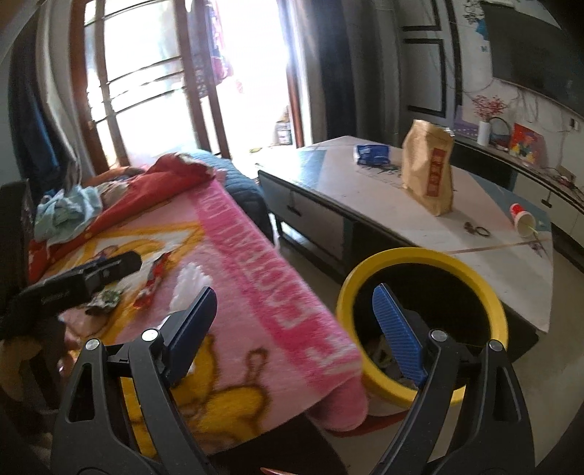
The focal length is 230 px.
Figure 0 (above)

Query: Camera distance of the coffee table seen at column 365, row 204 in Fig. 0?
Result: 644 millimeters.
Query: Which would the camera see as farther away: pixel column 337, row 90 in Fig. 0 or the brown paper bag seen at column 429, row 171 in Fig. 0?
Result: Pixel column 337, row 90 in Fig. 0.
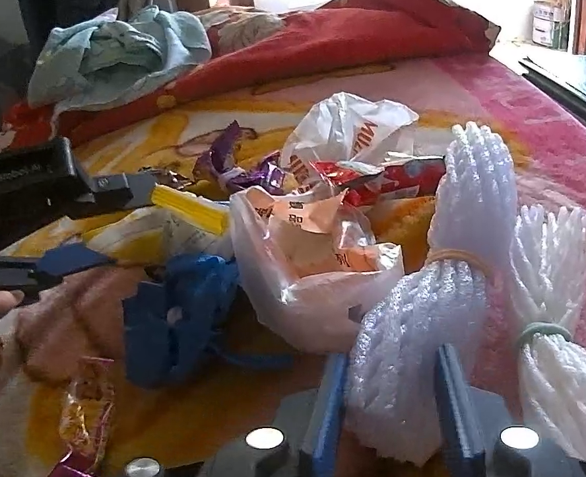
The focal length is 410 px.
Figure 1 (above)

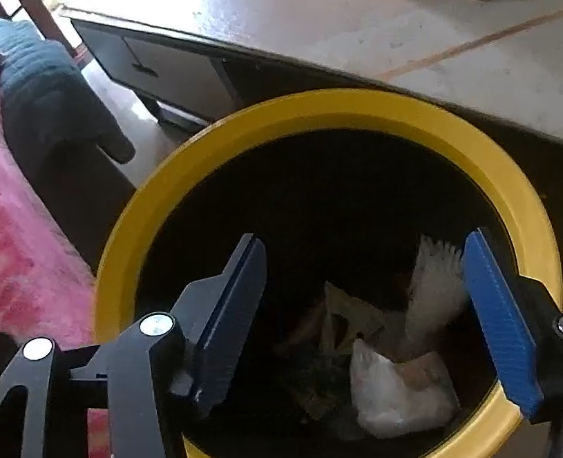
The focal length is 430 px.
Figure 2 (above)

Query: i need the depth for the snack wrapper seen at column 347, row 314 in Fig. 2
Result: 432 millimeters.
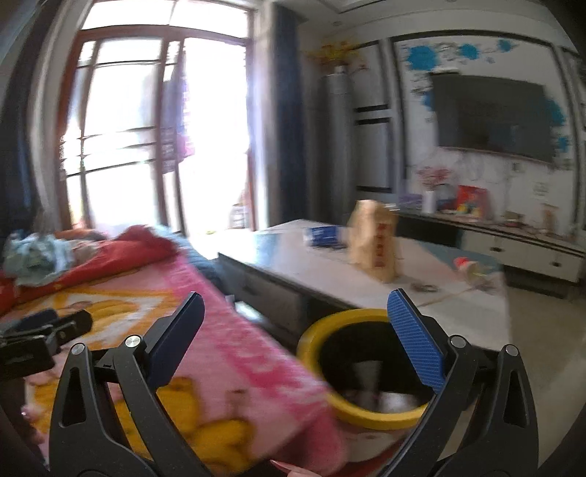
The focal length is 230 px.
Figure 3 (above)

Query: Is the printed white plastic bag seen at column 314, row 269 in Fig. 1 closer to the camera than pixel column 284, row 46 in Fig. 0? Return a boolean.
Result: True
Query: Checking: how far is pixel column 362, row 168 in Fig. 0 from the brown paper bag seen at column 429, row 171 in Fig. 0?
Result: 371 millimeters.
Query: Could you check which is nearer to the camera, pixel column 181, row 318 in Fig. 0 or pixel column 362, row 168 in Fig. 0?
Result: Pixel column 181, row 318 in Fig. 0.
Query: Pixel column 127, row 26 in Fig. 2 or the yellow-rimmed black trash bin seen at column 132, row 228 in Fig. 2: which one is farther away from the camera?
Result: Pixel column 127, row 26 in Fig. 2.
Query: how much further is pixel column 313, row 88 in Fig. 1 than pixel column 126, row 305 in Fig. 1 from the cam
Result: 229 millimeters.
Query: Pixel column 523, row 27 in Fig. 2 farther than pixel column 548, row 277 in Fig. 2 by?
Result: 177 millimeters.
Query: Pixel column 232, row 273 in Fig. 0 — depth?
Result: 290 millimeters.
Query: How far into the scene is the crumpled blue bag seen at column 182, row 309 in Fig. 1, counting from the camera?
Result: 168 millimeters.
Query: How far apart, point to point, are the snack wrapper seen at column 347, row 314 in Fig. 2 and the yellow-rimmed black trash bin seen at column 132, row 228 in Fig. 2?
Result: 242 millimeters.
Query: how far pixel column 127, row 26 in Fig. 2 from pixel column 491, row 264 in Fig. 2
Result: 739 millimeters.
